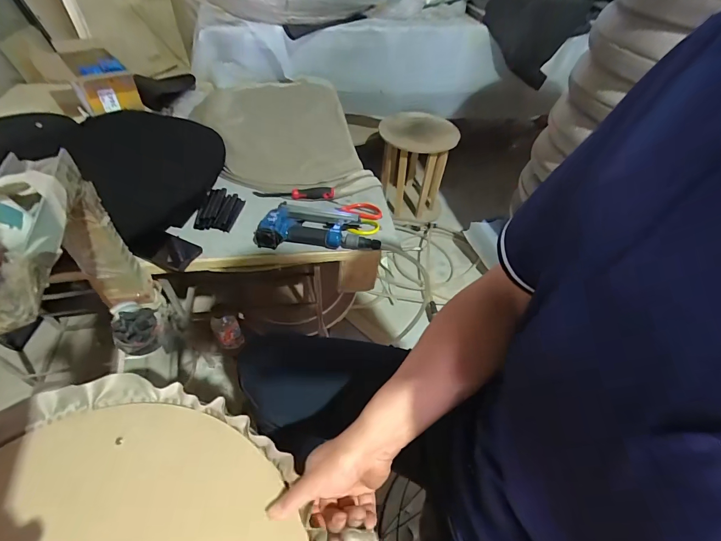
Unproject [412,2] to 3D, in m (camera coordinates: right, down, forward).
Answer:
(0.176, -0.912, 1.224)

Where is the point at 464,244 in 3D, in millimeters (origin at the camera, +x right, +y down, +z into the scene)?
(433, -106, 1500)

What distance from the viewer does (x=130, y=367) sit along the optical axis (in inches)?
26.40

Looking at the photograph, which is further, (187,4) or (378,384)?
(187,4)

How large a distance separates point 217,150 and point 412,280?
77.8cm

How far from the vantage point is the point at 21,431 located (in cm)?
45.1

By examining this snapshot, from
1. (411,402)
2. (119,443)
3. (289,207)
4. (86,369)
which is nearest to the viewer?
(411,402)

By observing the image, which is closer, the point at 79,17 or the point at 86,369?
the point at 86,369

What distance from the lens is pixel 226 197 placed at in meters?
0.862

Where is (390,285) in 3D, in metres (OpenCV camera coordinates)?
(0.110, 0.053, 1.319)

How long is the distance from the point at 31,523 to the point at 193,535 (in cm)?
16.6

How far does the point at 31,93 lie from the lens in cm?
121.5

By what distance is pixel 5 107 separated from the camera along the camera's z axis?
1.190 metres

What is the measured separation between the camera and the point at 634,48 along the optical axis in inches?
28.75

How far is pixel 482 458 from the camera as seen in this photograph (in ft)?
1.193

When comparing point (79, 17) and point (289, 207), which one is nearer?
point (289, 207)

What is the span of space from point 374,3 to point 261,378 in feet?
4.303

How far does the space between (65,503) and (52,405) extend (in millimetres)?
126

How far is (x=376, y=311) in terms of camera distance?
128.2 centimetres

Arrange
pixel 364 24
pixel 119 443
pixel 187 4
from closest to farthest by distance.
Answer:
pixel 119 443
pixel 364 24
pixel 187 4

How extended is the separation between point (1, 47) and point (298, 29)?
1036mm

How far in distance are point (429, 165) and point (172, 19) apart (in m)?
1.384

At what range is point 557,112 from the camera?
0.954m
